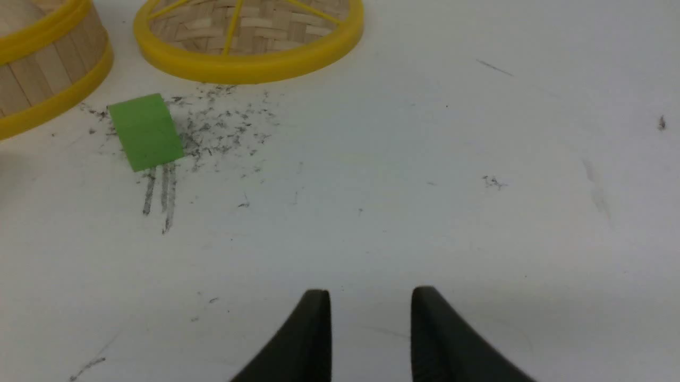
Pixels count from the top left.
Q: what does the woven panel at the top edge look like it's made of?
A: bamboo strips
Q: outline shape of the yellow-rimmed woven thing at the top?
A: round, partly cut off
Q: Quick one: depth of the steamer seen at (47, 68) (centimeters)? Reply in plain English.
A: The steamer seen at (47, 68) appears at a camera distance of 36.7 cm.
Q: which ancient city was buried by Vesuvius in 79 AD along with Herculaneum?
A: Pompeii
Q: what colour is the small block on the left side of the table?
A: The block is green.
